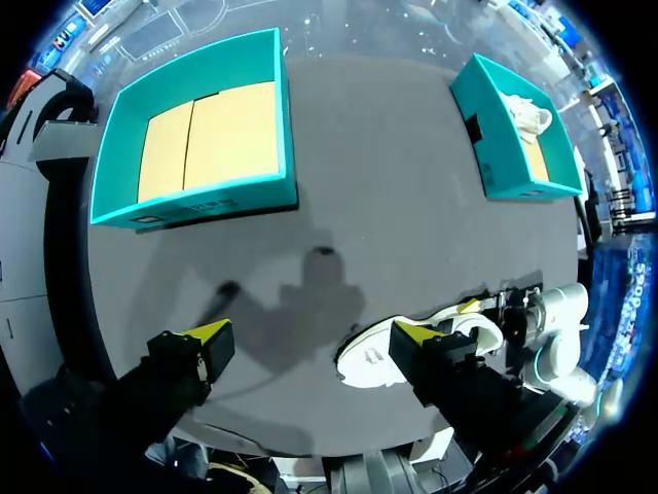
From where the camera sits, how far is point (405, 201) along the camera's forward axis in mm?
360

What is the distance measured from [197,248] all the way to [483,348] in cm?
55.2

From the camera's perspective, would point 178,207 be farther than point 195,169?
No

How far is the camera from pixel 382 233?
0.36 m

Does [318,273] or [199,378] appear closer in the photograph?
[199,378]

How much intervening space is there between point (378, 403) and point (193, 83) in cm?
77.6

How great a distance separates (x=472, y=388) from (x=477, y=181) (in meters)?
0.47

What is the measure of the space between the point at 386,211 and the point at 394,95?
261 millimetres

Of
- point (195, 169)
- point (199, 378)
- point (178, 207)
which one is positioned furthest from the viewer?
point (195, 169)

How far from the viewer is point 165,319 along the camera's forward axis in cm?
35.3

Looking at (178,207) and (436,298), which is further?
(436,298)

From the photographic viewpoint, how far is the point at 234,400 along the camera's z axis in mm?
355

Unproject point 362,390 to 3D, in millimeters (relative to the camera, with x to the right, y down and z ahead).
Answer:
(81, 287, 360)

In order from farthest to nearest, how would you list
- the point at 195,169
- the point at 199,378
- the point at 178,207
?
the point at 195,169
the point at 178,207
the point at 199,378

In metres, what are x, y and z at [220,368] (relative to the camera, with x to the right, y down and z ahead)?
(-0.047, 0.057, 0.081)

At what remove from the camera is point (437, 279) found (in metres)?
0.36

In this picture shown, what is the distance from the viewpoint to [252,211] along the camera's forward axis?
0.35 meters

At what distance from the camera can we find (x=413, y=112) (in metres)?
0.36

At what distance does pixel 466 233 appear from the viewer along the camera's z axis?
1.190 feet

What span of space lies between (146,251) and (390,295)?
49.6 centimetres

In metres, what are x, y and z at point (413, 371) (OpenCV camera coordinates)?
(0.039, 0.053, 0.076)

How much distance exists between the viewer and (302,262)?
1.174ft

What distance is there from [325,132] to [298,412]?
55.6cm
